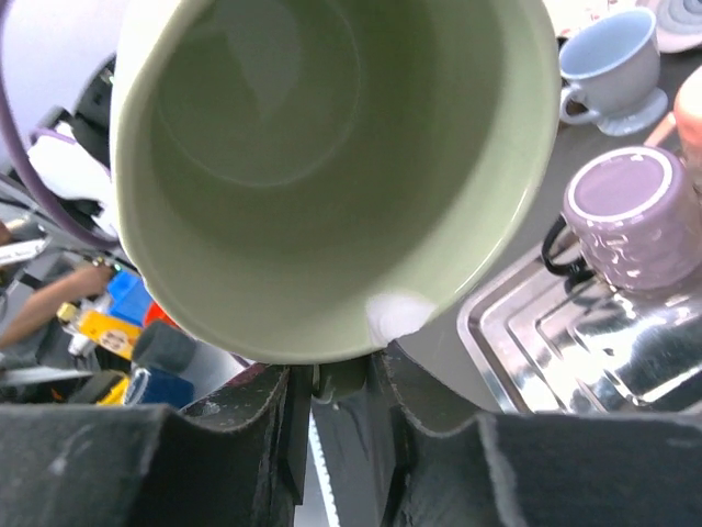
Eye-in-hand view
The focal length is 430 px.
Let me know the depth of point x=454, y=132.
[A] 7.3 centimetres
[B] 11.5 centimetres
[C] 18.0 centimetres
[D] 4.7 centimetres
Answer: B
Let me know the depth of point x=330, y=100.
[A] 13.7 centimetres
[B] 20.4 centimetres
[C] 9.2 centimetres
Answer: A
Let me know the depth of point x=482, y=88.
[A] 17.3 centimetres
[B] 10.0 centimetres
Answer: B
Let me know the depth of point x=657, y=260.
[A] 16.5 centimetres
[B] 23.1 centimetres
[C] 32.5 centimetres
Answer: C
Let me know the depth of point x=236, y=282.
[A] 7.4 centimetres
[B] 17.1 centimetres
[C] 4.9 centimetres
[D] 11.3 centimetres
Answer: D
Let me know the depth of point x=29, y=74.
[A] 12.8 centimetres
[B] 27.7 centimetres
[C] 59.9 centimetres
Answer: C
